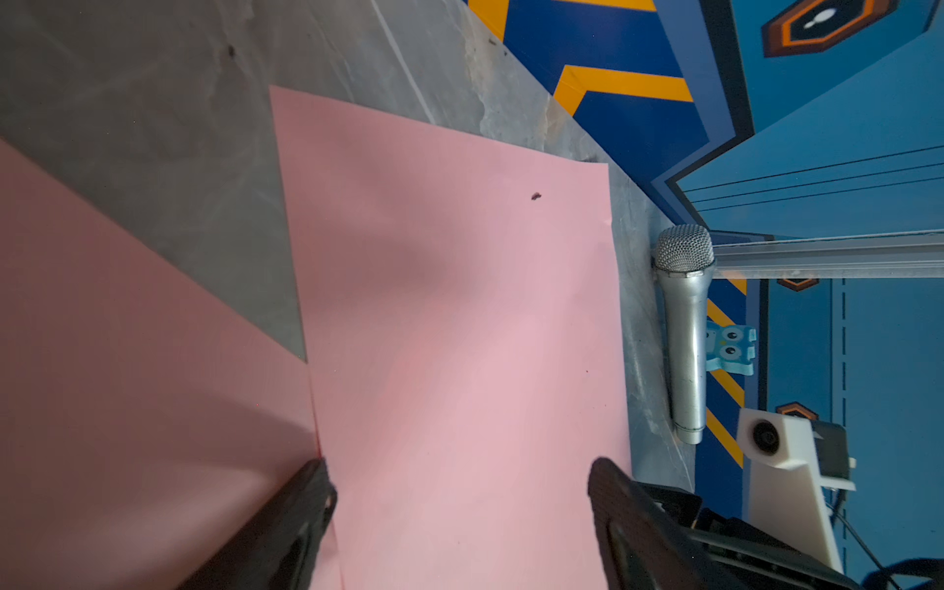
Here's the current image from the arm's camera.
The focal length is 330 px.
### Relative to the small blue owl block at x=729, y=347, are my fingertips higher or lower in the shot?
lower

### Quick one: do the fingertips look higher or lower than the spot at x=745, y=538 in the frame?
higher

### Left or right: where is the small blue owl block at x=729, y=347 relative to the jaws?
right

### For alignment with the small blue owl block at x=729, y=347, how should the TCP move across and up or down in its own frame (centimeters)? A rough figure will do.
right 29 cm, then down 12 cm

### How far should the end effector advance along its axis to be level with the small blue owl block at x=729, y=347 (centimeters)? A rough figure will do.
23 cm

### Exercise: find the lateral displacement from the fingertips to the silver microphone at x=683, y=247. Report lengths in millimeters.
right 195 mm

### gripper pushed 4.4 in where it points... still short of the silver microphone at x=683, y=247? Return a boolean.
true

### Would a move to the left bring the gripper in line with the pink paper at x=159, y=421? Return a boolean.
true

